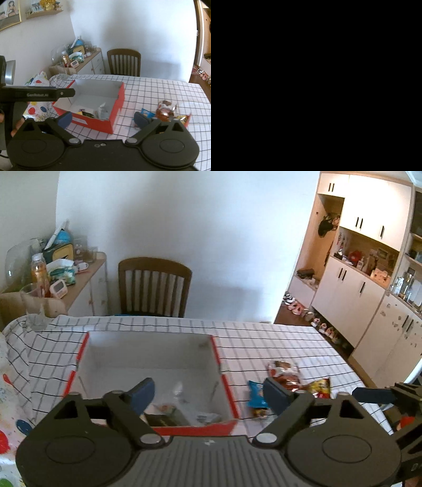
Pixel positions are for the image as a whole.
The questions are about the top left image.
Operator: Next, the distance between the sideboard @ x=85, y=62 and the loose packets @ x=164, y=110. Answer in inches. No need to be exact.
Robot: About 33 in.
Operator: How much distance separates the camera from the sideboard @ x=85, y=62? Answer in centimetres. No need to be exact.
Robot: Its depth is about 94 cm.
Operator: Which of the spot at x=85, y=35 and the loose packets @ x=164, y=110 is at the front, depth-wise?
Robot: Should be the loose packets @ x=164, y=110.
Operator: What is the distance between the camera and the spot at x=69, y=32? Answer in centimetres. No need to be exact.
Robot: Roughly 107 cm from the viewpoint.
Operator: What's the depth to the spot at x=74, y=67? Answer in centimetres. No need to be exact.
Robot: The camera is 84 cm from the spot at x=74, y=67.
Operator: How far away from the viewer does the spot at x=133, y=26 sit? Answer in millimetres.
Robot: That's 898 mm.
